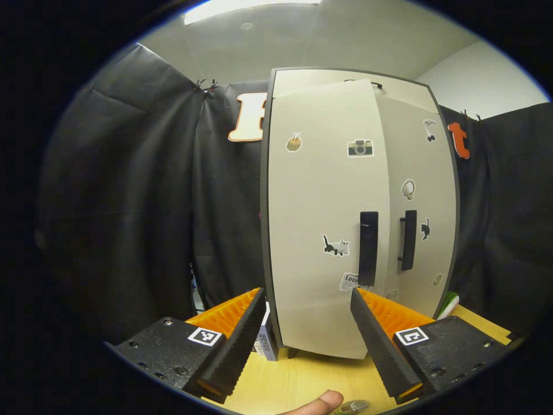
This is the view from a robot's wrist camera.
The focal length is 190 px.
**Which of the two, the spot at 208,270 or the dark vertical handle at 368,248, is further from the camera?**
spot at 208,270

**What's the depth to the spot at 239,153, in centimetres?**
77.7

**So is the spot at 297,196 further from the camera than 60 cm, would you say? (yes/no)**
no

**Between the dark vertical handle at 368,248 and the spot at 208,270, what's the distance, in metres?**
0.741

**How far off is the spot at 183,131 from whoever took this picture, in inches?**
27.0

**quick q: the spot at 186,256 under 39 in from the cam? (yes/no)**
yes

